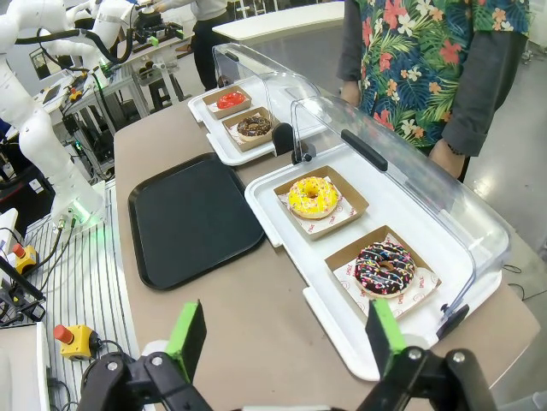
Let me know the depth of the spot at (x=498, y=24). 355 millimeters
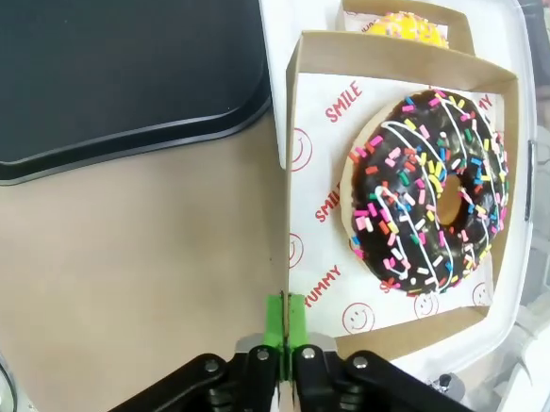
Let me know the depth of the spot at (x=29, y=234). 213 millimeters
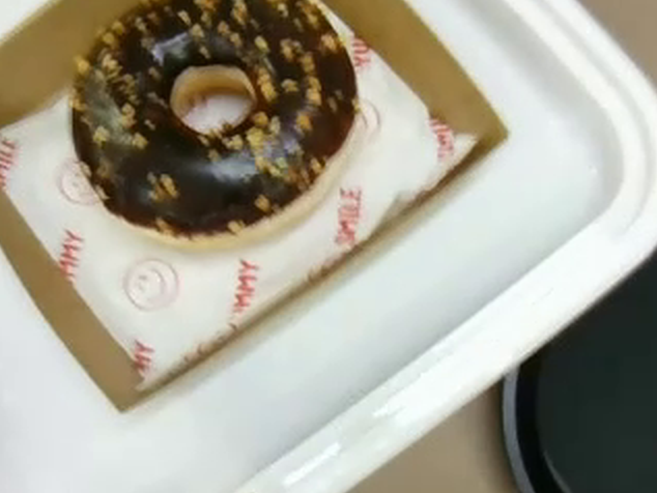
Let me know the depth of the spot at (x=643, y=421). 234 millimeters
